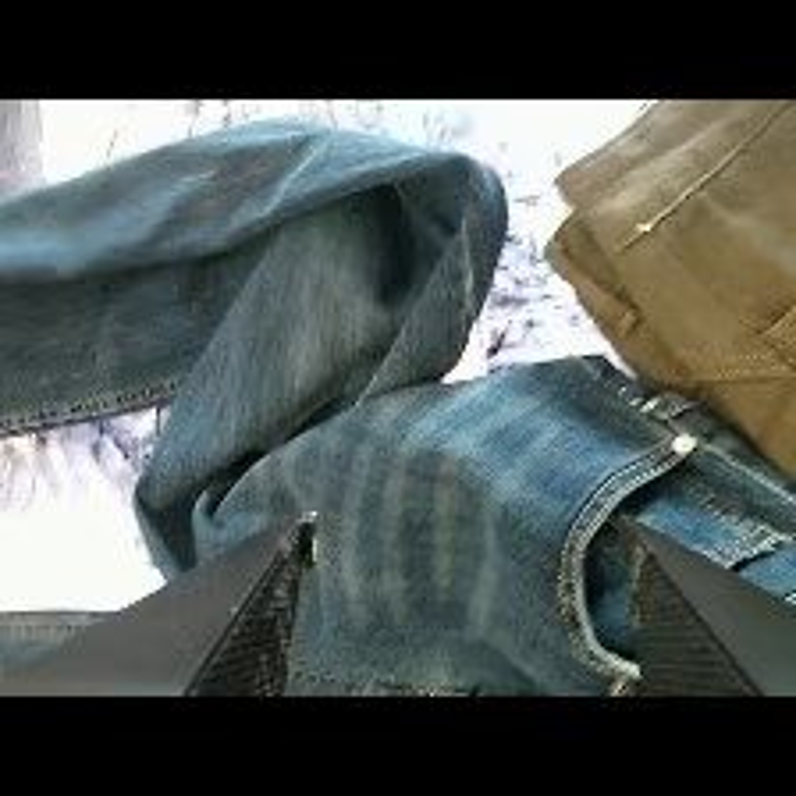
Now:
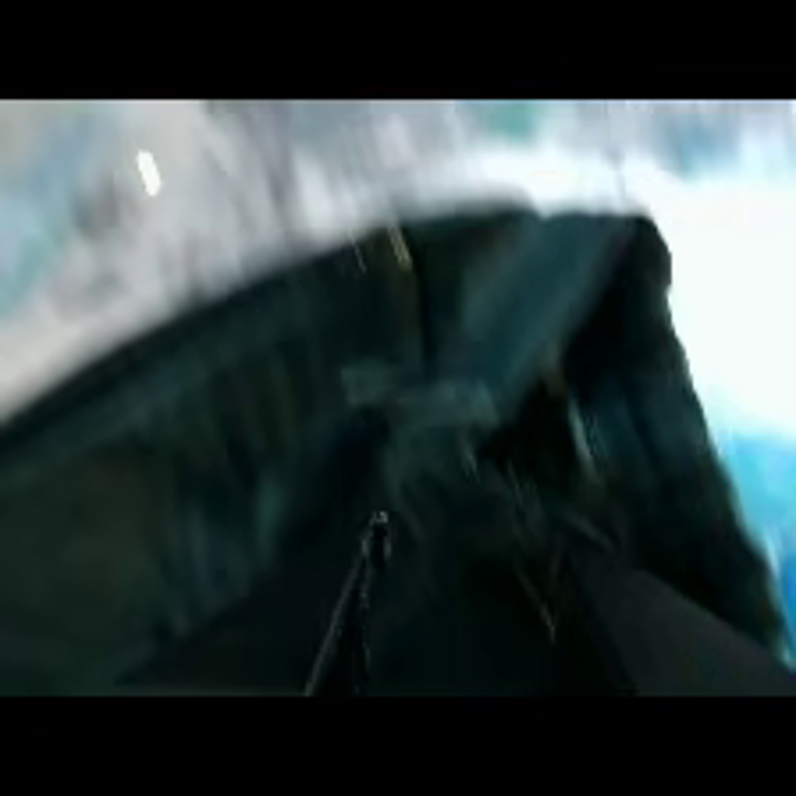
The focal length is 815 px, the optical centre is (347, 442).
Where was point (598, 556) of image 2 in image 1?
on the gripper
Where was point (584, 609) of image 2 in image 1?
on the gripper
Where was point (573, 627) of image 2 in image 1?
on the gripper
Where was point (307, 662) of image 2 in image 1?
on the gripper
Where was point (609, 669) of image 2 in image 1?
on the gripper
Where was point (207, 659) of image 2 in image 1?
on the gripper
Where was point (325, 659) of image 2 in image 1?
on the gripper
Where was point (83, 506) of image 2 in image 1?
out of view
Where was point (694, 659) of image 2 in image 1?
on the gripper
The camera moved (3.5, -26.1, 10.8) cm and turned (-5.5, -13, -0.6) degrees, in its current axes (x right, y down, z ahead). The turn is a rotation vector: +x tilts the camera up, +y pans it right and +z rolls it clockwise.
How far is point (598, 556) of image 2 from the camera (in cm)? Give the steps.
In image 1: it moves with the camera, so can't triangulate
Depth by eye ~ 14.0 cm
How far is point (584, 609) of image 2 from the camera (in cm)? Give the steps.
In image 1: it moves with the camera, so can't triangulate
Depth by eye ~ 13.2 cm
